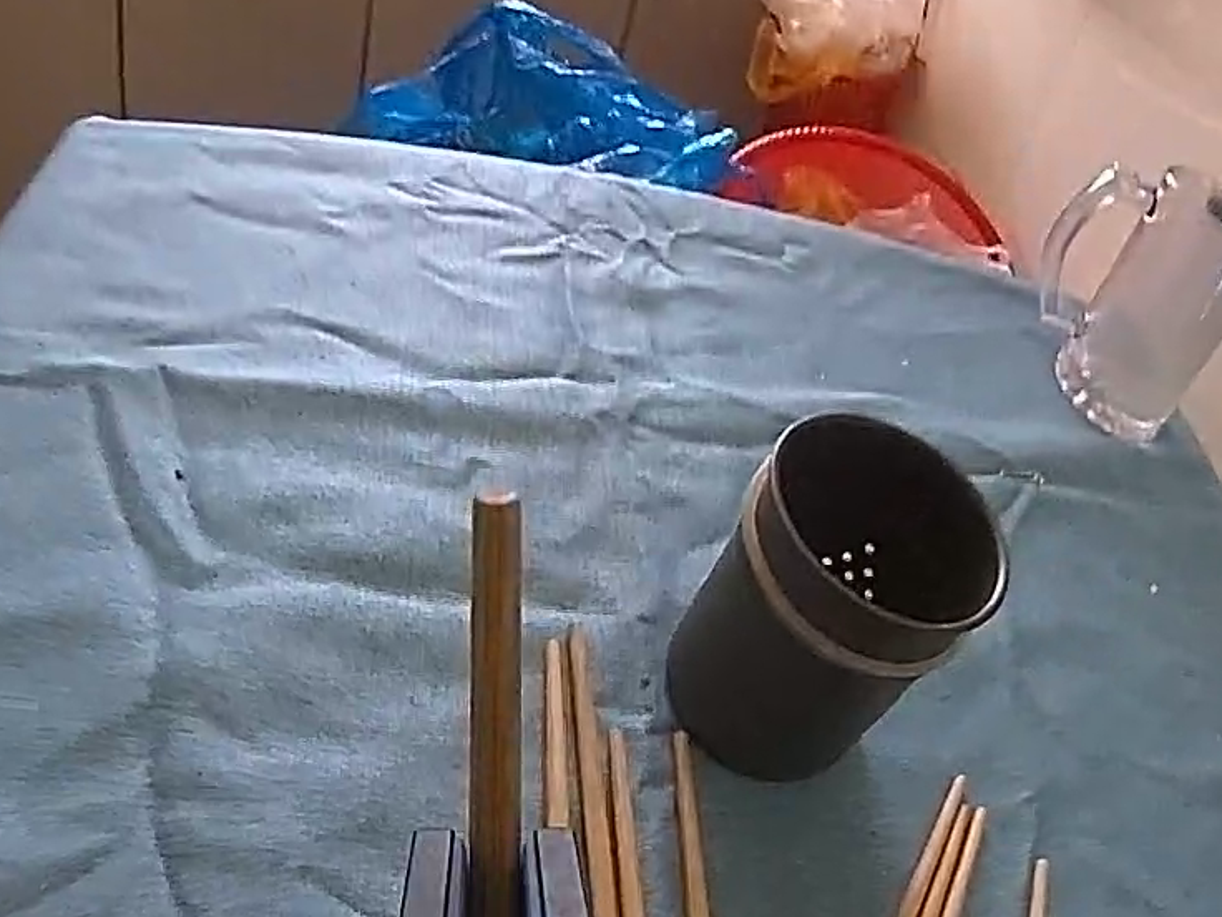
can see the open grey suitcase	no
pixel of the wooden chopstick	column 498, row 686
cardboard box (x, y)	not in frame
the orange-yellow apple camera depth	can't see any orange-yellow apple
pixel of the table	column 107, row 552
